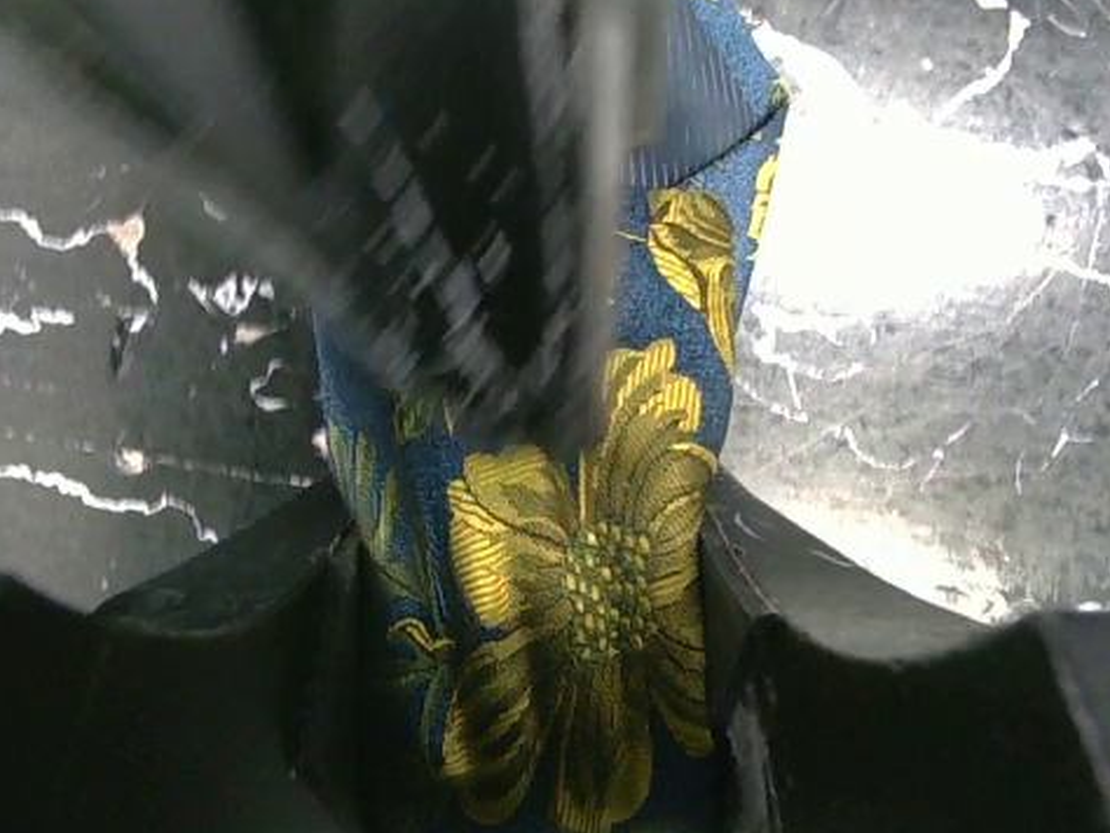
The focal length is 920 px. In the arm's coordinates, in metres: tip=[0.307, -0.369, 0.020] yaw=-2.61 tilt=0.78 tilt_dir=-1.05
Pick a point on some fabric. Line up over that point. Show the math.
Fabric: pixel (537, 728)
Where the gripper would land: (546, 440)
Error right in the image ≈ -0.001 m
Error up in the image ≈ -0.021 m
Image right, in the arm's axes = (cos(yaw), sin(yaw)) = (cos(-2.61), sin(-2.61)) = (-0.862, -0.507)
Image up, in the arm's axes = (-sin(yaw), cos(yaw)) = (0.507, -0.862)
Move = error right × image right + error up × image up = -0.001 × (-0.862, -0.507) + (-0.021) × (0.507, -0.862) = (-0.010, 0.019) m
Goal = tip + move = (0.307, -0.369) + (-0.010, 0.019) = (0.297, -0.350) m
Distance to move = √((-0.010)² + 0.019²) = 0.021 m
Lined up before moving (within 0.02 m)? 0.021 ≥ 0.02, so no
